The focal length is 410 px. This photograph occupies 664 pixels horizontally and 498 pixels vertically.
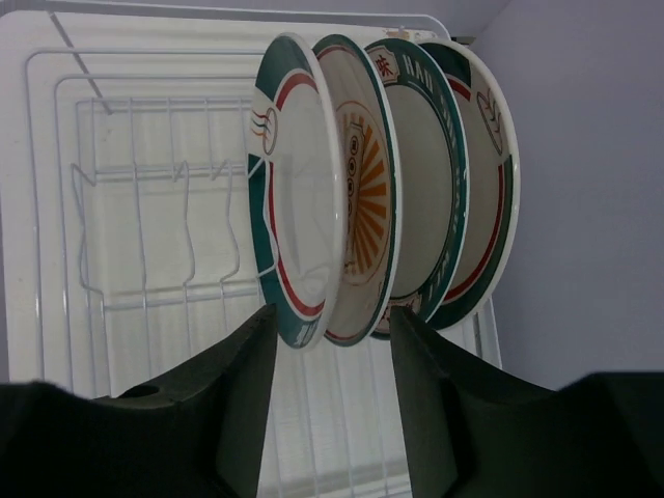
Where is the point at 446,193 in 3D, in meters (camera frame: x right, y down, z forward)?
(0.060, -0.032, 0.222)

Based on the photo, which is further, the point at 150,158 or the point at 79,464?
the point at 150,158

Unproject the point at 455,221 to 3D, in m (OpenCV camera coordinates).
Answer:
(0.060, -0.015, 0.207)

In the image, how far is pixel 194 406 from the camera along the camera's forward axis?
0.064 meters

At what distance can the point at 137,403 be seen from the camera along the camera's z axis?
64mm

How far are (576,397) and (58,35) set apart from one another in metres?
0.455

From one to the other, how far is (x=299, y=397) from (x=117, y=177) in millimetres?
248

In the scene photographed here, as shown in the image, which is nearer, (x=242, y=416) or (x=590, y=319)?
(x=242, y=416)

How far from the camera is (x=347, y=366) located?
373 millimetres

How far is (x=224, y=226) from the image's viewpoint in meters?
0.364

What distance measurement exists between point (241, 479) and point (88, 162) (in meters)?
0.340

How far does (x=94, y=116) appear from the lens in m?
0.349

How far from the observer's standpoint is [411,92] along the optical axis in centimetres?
24.6

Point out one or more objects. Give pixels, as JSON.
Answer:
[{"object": "orange sunburst", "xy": [365, 182]}, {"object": "wire dish rack", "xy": [156, 208]}]

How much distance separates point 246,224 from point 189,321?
9.7 cm

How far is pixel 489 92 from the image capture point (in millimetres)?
212

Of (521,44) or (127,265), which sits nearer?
(127,265)

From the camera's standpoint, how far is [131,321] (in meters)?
0.337
